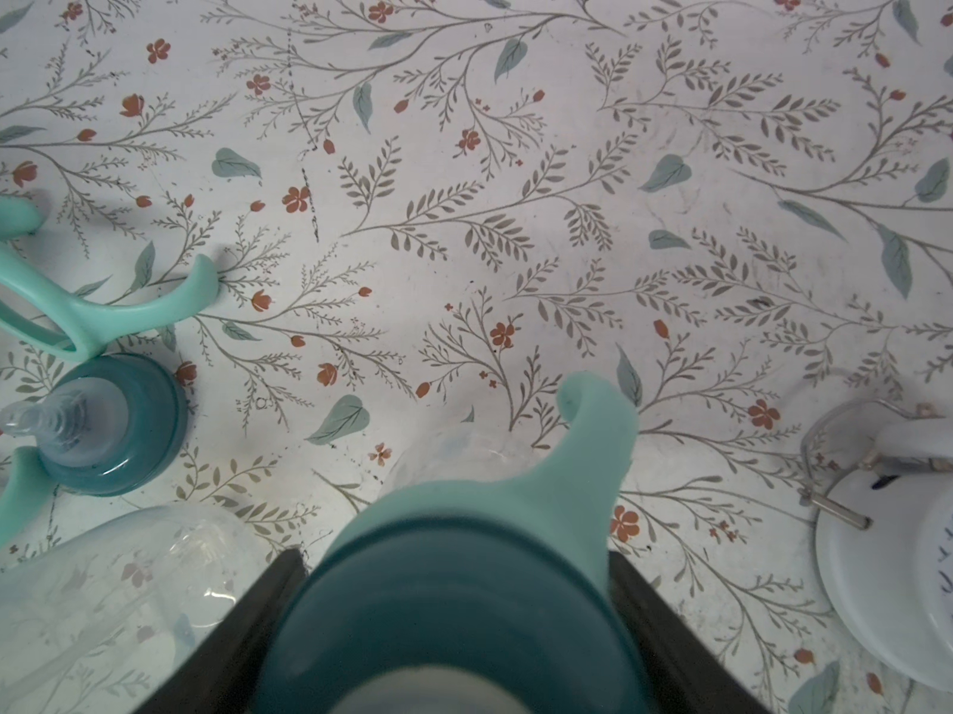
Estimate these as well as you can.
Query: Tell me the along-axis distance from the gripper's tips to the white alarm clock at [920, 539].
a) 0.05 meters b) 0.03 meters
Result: a
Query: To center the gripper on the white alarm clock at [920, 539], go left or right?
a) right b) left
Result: a
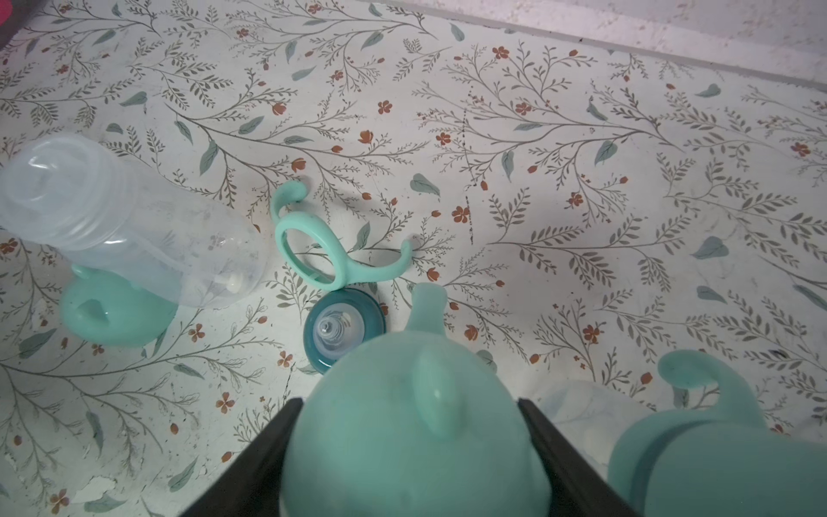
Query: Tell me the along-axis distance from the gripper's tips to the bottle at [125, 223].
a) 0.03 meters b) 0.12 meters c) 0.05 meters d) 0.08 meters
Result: d
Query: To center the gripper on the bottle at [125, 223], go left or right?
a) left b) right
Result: a
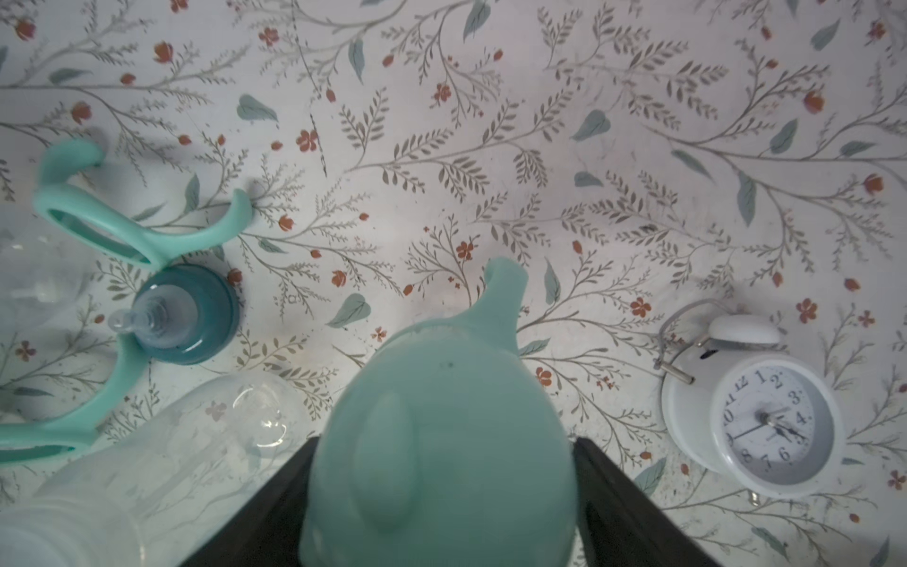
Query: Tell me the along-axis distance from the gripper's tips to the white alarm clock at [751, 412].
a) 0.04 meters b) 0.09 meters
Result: b
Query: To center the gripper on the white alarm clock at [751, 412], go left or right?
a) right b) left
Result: a
